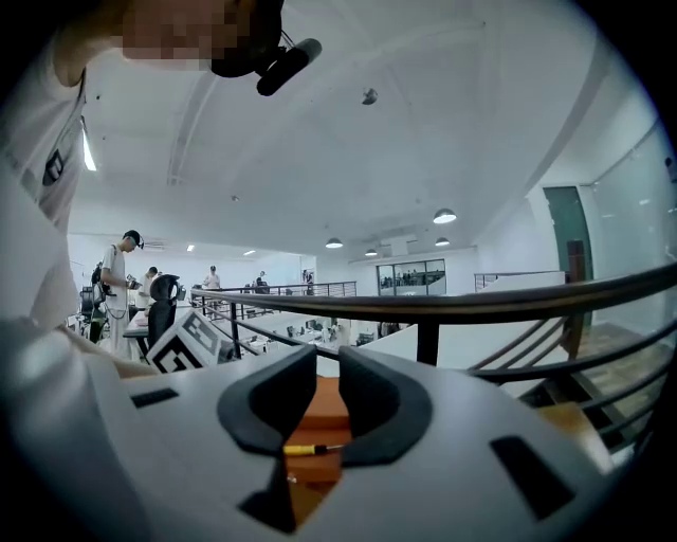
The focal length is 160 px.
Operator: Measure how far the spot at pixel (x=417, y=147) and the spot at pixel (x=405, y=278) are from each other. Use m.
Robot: about 5.08 metres
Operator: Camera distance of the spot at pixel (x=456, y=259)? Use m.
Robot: about 5.67 metres
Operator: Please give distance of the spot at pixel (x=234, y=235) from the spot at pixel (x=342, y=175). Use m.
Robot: about 3.82 metres
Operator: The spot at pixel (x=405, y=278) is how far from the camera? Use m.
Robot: about 6.46 metres
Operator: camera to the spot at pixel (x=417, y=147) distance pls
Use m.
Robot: about 2.38 metres
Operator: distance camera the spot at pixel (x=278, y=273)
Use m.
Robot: about 6.47 metres
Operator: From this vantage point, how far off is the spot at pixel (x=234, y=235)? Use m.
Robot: about 4.61 metres
